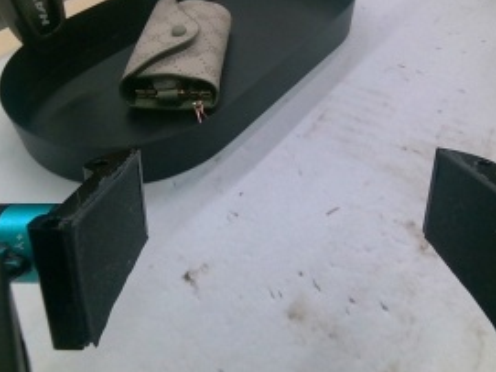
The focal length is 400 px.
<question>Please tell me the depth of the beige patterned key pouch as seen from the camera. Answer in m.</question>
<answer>The depth is 0.250 m.</answer>
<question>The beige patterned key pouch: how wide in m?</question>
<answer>Around 0.056 m across.</answer>
